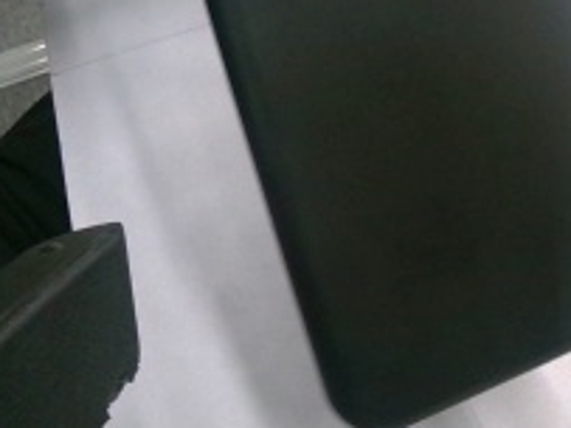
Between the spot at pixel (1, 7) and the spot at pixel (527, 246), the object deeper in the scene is the spot at pixel (1, 7).
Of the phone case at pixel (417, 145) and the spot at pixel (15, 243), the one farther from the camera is the spot at pixel (15, 243).
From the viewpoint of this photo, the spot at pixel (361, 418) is 4.9 in away.
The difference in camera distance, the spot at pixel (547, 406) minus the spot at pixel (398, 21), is 2.4 in.
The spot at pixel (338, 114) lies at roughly 4.6 in from the camera.
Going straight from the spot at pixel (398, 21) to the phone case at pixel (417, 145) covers 1.0 in.
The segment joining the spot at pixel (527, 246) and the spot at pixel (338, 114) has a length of 1.9 in.
